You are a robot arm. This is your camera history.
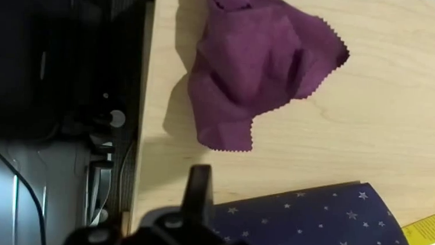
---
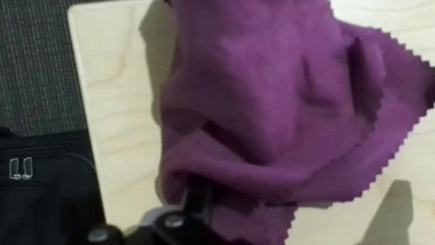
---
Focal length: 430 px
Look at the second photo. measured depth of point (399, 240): 175 mm
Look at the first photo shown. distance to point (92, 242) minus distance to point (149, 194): -229 mm
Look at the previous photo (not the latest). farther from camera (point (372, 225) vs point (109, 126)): Point (109, 126)
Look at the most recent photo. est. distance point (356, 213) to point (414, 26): 81 mm
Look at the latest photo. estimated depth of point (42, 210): 680 mm
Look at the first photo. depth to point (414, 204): 386 mm
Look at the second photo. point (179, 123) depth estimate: 152 mm
